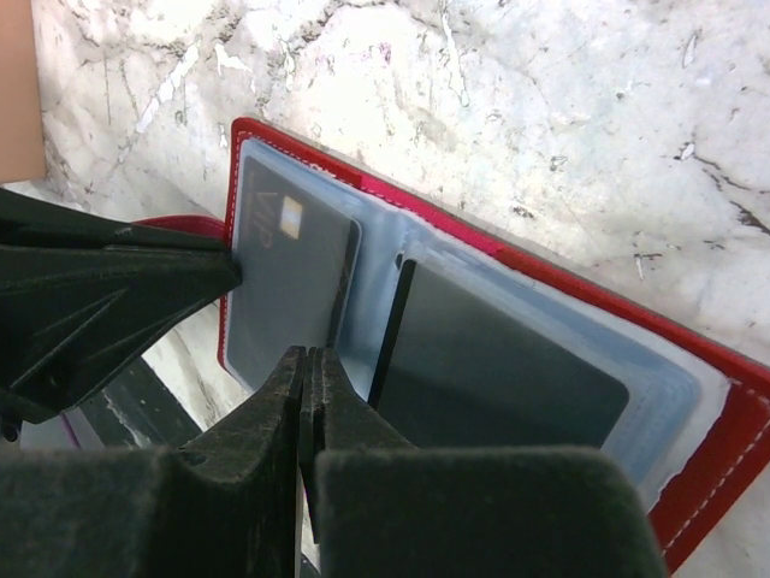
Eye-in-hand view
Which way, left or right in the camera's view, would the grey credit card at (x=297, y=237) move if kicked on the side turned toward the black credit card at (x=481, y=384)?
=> left
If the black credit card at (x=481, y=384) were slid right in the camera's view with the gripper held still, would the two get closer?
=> no
